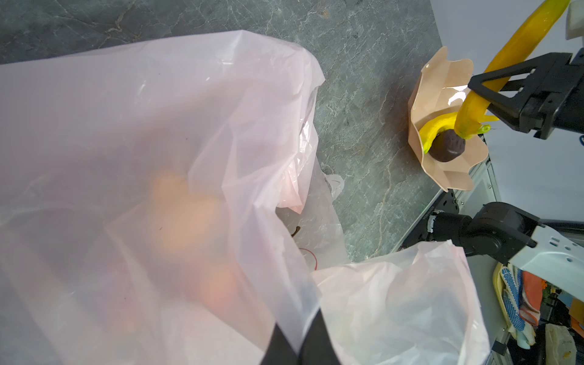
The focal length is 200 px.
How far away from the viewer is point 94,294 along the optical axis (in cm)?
19.0

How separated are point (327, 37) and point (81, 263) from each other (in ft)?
1.317

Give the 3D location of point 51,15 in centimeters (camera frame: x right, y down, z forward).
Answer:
(-22.3, -14.0, 18.7)

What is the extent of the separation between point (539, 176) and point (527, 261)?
1.289ft

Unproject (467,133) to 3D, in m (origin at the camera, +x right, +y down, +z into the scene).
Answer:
(0.264, -0.066, 0.315)

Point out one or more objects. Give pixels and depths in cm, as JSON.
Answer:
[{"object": "yellow banana", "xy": [518, 47], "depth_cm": 26.2}]

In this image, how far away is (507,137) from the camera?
54.2 centimetres

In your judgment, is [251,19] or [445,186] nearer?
[251,19]

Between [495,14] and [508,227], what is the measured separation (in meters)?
0.412

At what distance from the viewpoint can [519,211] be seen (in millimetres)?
337

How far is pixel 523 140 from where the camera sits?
52.3cm

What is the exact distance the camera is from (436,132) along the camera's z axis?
1.348ft

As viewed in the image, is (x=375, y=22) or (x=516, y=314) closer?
(x=375, y=22)

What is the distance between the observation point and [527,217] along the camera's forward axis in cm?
32.6

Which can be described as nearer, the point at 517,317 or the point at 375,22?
the point at 375,22

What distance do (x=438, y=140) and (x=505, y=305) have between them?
1.838 ft

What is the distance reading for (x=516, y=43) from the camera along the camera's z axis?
0.860ft

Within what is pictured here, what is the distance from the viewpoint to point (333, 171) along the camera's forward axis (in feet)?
1.092
